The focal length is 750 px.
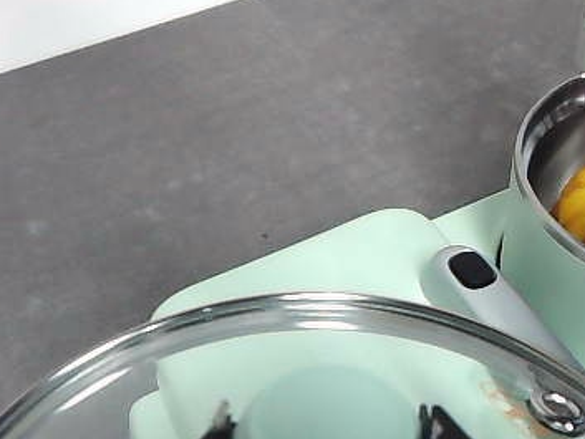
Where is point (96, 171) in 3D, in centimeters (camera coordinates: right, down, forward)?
(-14.8, -3.6, 58.5)

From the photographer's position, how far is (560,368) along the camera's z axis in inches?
6.72

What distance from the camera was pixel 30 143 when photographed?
0.613 m

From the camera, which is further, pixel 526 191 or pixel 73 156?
pixel 73 156

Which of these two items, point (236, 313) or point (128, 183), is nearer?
point (236, 313)

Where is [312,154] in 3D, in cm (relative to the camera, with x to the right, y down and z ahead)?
(1.5, -5.0, 58.0)

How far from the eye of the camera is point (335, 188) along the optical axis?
0.553m

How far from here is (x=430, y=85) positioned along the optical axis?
625 mm

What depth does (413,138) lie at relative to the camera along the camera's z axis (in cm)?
58.2

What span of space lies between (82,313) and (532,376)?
1.227 ft

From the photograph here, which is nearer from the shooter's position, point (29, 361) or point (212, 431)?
point (212, 431)

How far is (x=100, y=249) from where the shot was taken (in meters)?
0.531

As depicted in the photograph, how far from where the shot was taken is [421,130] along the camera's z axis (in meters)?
0.589

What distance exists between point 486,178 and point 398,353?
0.387m

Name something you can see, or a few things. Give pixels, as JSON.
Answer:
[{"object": "glass lid", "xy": [87, 421]}]

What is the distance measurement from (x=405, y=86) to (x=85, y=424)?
500 mm

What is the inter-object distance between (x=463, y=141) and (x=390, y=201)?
8.5 centimetres

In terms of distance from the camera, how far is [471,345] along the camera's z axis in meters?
0.179
